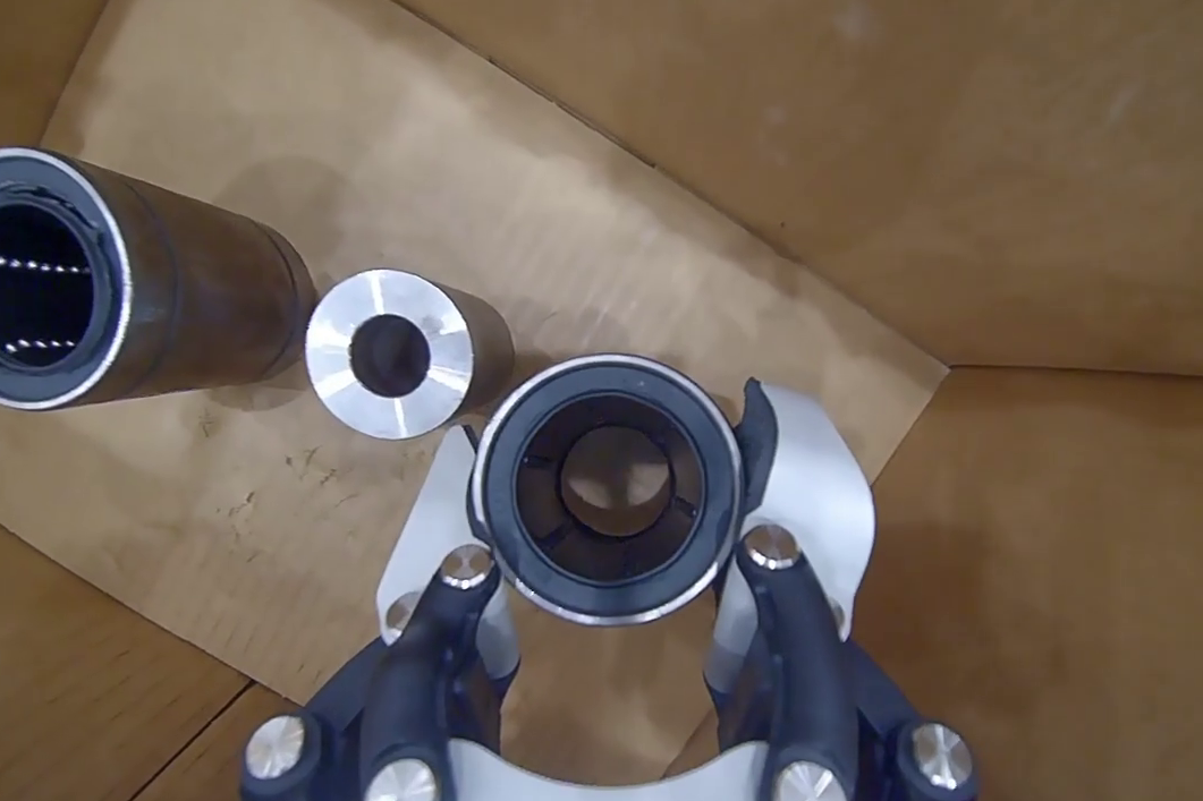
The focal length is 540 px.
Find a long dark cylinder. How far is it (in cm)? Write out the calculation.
Position in the image: (73, 282)
Edges: (119, 173), (119, 398)
Size in pixels = 398 - 173 = 225 px
True size ≈ 4.6 cm
Depth = focal length * true size / size in pixels = 540 * 4.6 / 225 = 11.0 cm
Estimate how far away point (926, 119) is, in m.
0.08
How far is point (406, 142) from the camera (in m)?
0.16
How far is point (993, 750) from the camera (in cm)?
9.1
